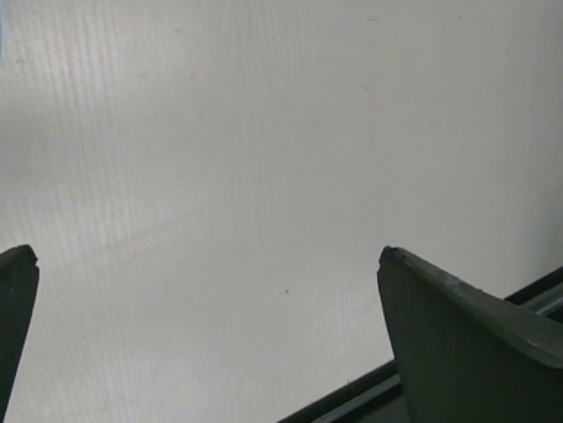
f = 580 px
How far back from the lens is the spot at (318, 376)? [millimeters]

Approx. 430 mm

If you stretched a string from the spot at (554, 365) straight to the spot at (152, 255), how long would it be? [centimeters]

Approx. 25.9 cm

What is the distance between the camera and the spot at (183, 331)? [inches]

Approx. 13.5 in

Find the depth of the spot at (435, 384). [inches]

Approx. 4.7 in

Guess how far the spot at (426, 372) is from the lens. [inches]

Approx. 4.8 in

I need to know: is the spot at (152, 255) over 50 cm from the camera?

No

